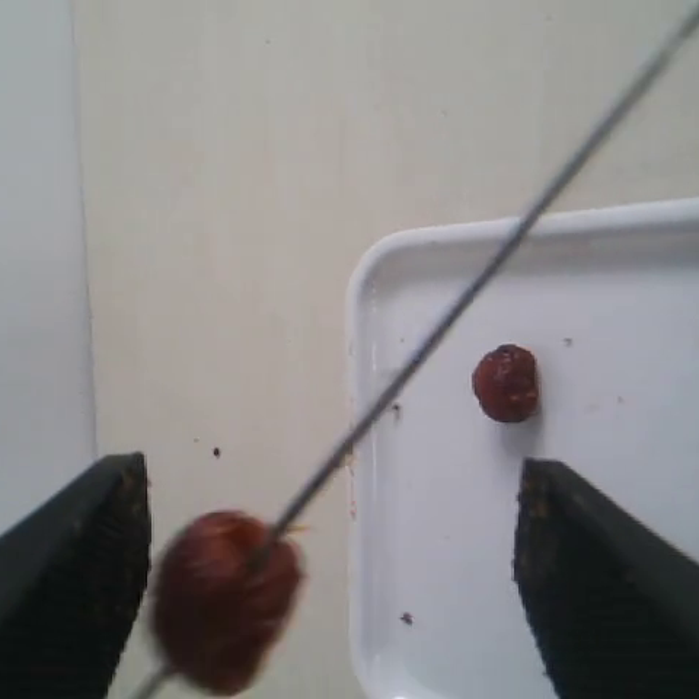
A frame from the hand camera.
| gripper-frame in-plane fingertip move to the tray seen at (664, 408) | 9.9 cm right, 3.1 cm down |
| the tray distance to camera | 21.8 cm |
